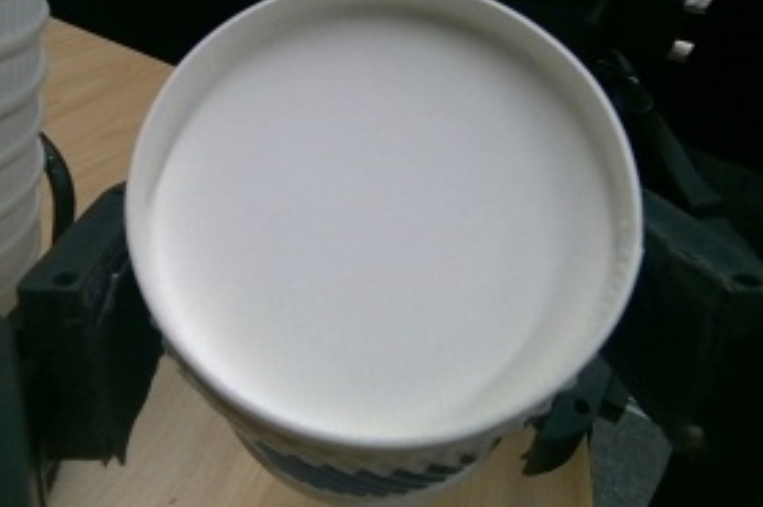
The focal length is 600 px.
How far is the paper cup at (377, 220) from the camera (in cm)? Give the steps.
Real size ≈ 6.0 cm
Endpoints: (194, 376), (572, 55)
Apparent size = √((572 − 194)² + (376 − 55)²) = 496 px
Distance = focal length × real size / apparent size = 600 × 6.0 / 496 = 7.3 cm
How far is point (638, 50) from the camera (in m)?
0.157
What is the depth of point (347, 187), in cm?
7.5
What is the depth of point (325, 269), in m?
0.071
